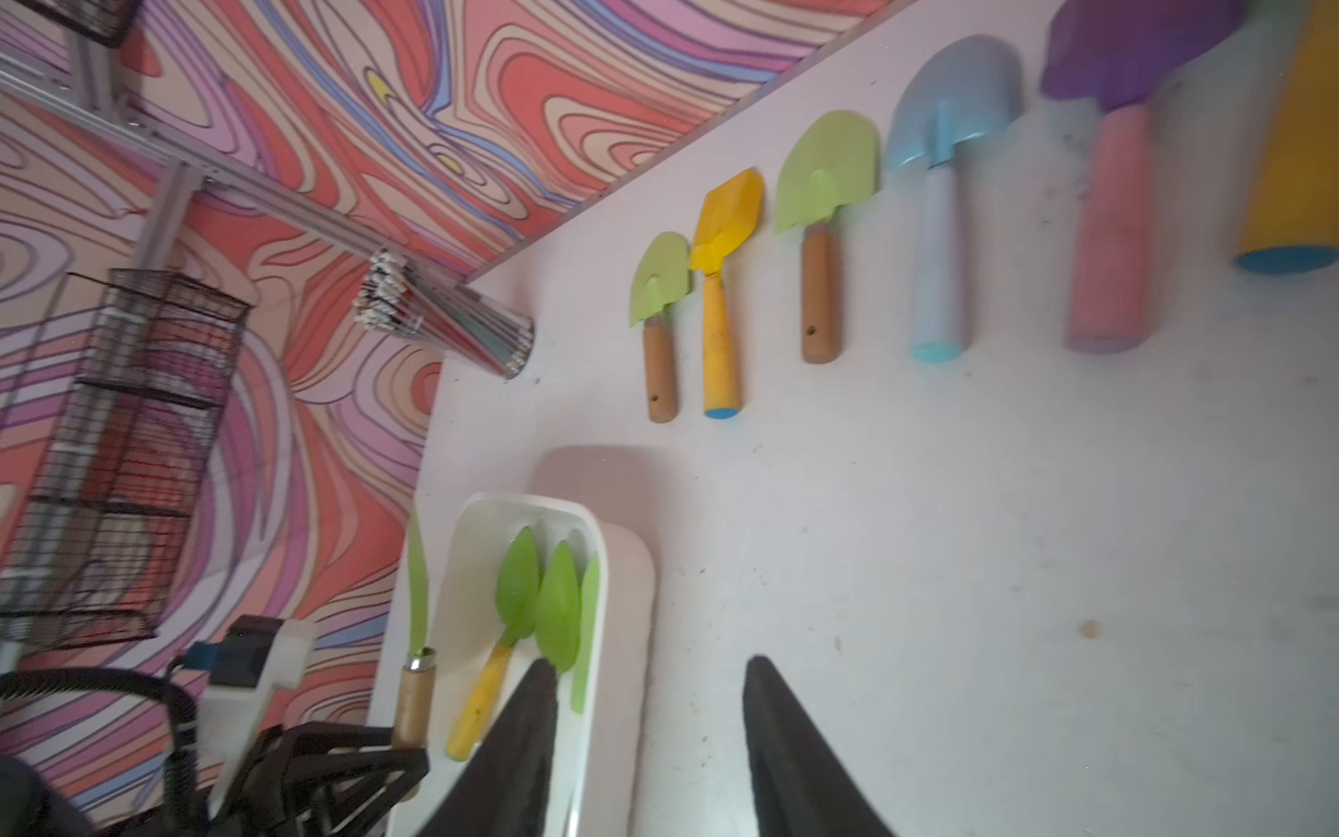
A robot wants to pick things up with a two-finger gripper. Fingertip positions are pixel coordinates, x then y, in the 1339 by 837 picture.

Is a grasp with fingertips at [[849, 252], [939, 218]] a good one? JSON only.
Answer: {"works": false, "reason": "finger_hits_object"}

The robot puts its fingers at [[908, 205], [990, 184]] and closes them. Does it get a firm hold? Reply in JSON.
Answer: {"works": true}

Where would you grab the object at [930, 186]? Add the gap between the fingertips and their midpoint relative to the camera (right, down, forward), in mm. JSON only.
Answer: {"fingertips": [[909, 207], [987, 183]], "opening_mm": 40, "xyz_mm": [180, -124, 280]}

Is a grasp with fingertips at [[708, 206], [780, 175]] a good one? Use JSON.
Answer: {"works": false, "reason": "off_balance"}

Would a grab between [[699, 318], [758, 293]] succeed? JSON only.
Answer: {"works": true}

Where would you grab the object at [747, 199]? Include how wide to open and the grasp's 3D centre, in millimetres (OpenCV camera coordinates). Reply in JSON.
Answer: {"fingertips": [[693, 297], [753, 276]], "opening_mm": 60, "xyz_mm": [62, -101, 387]}

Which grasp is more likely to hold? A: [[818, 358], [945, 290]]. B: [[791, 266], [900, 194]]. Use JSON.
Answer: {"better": "B", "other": "finger_hits_object"}

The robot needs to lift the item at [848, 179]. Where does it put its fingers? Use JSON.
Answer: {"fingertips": [[797, 250], [854, 226]]}

